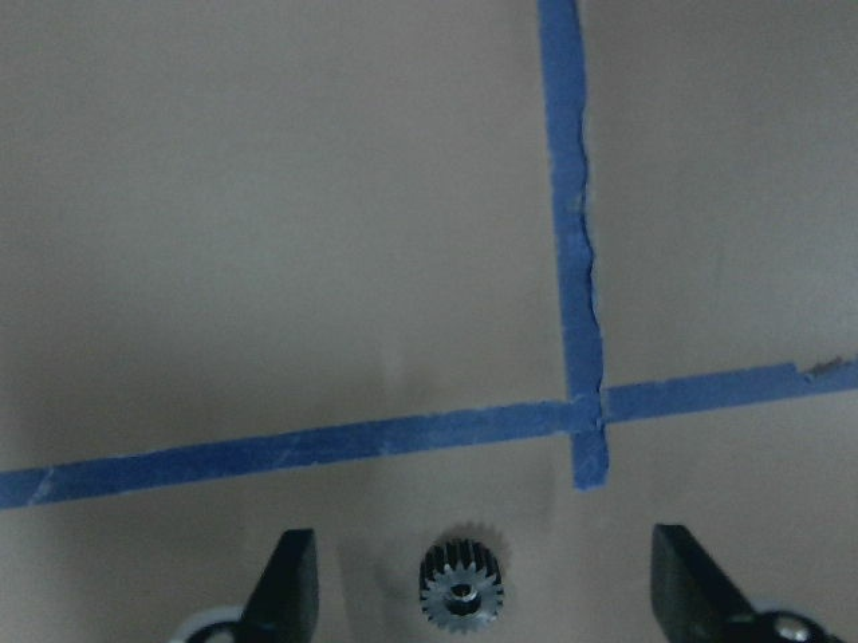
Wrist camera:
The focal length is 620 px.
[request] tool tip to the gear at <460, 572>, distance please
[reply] 1.0 cm.
